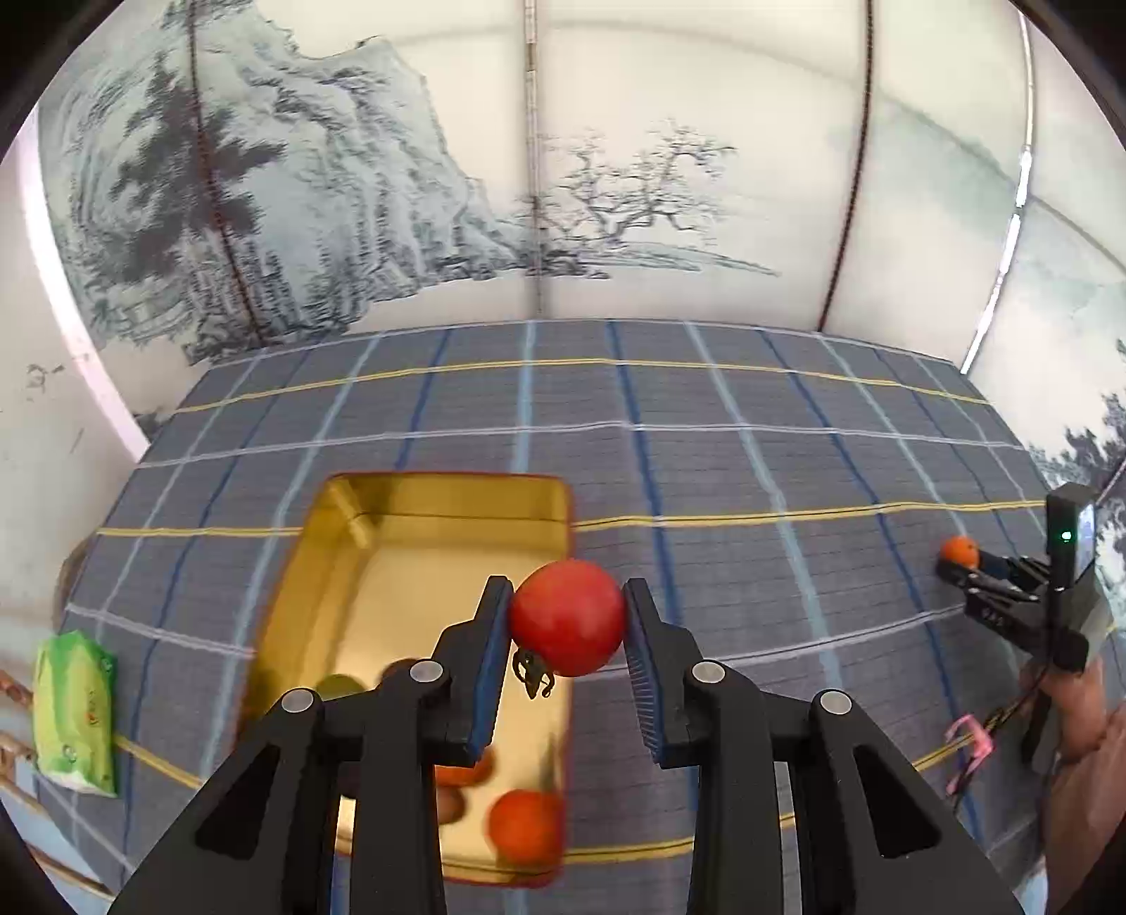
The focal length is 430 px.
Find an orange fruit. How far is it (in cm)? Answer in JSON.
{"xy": [526, 824], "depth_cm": 14.6}
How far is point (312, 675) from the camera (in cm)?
22.3
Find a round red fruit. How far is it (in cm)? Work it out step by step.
Position in the image: (564, 606)
Opposite edges: (526, 579), (615, 652)
Span in pixels = sqrt((615 - 526)**2 + (652 - 579)**2) = 115 px
Real span ~ 2.9 cm
Distance from the camera = focal length * real span / span in pixels = 430 * 2.9 / 115 = 10.8 cm
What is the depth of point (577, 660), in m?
0.100
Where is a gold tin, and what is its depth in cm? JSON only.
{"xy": [437, 490], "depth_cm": 29.0}
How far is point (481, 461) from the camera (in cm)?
35.8
